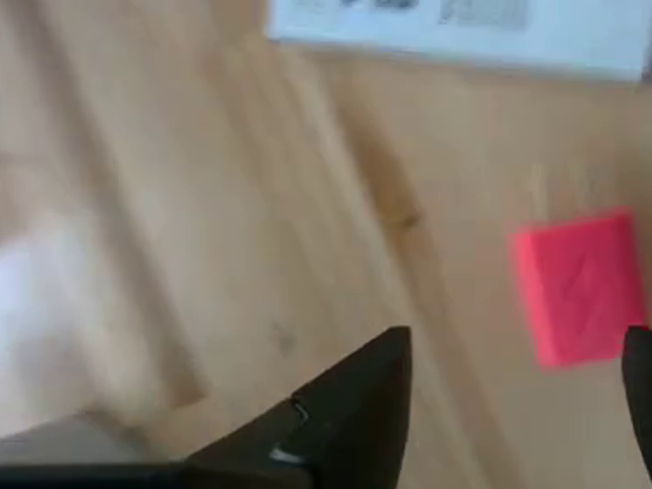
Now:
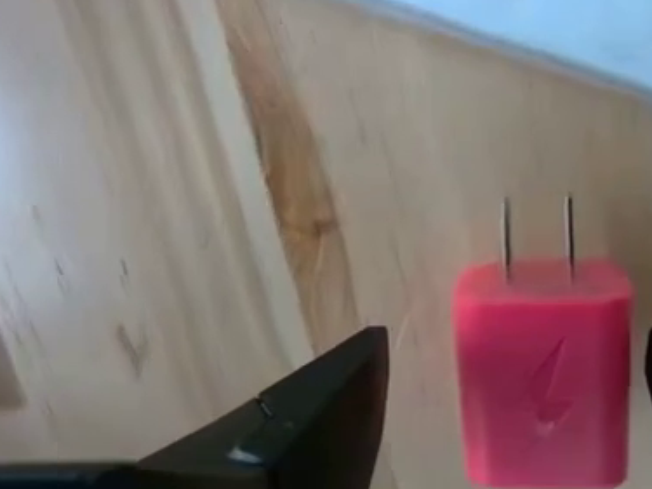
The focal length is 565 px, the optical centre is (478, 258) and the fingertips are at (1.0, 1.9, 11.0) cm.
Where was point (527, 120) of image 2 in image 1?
[543, 116]
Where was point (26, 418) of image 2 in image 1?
[210, 406]
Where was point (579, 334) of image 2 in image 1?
[599, 244]
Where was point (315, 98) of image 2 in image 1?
[394, 132]
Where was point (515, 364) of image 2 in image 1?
[558, 275]
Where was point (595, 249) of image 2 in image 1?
[610, 200]
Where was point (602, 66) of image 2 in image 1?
[584, 63]
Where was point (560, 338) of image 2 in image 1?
[585, 251]
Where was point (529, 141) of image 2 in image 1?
[547, 130]
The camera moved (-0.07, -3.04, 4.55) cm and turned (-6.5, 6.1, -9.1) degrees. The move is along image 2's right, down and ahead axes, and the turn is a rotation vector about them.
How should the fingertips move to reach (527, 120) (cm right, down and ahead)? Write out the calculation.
Match in image 1: (543, 116)
Lens distortion: small
Without the rotation = (543, 116) rotated by (6.5, -6.1, 9.1) degrees = (511, 55)
Parallax in y = 55 - 120 = -65 px
Pixels from centre = 55 - 258 = -203 px
Depth = (focal length * move down - pixels from centre * move ahead) / parallax = (565 * (-3.04) - (-203) * 4.55) / (-65) = (-1717.6 - (-923.65)) / (-65) = -793.95 / (-65) = 12.2 cm
Right of the camera = (x - centre x) * depth / focal length = (527 - 478) * 12.2 / 565 = 1.1 cm
Down from the camera = (y - centre y) * depth / focal length = (120 - 258) * 12.2 / 565 = -3.0 cm
Offset = (right, down, depth) - fingertips = (1.1, -3.0, 12.2) - (1.0, 1.9, 11.0) = (0.1, -4.9, 1.2) cm
Would closing now pinch that exact spot? no
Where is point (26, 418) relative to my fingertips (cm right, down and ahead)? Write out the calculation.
Match in image 1: (210, 406)
Lens distortion: small
Without the rotation = (210, 406) rotated by (6.5, -6.1, 9.1) degrees = (122, 296)
Parallax in y = 296 - 418 = -122 px
Pixels from centre = 296 - 258 = 38 px
Depth = (focal length * move down - pixels from centre * move ahead) / parallax = (565 * (-3.04) - 38 * 4.55) / (-122) = (-1717.6 - 172.9) / (-122) = -1890.5 / (-122) = 15.5 cm
Right of the camera ~ -12.6 cm
Down from the camera ~ 4.4 cm
Offset = (right, down, depth) - fingertips = (-12.6, 4.4, 15.5) - (1.0, 1.9, 11.0) = (-13.6, 2.5, 4.5) cm
Would closing now pinch that exact spot? no
